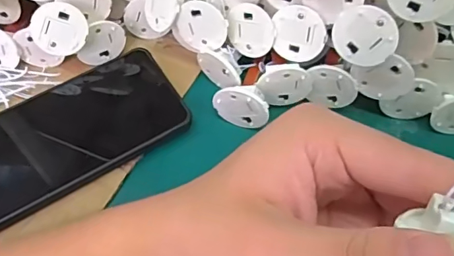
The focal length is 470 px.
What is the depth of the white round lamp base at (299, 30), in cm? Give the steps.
Opposite edges: (299, 5), (299, 62)
Actual size ≈ 3.9 cm
Size in pixels = 62 − 5 = 57 px
Depth = focal length × actual size ÷ size in pixels = 470 × 3.9 ÷ 57 = 32.2 cm
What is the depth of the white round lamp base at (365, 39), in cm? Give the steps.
Opposite edges: (331, 35), (398, 35)
Actual size ≈ 4.2 cm
Size in pixels = 398 − 331 = 67 px
Depth = focal length × actual size ÷ size in pixels = 470 × 4.2 ÷ 67 = 29.5 cm
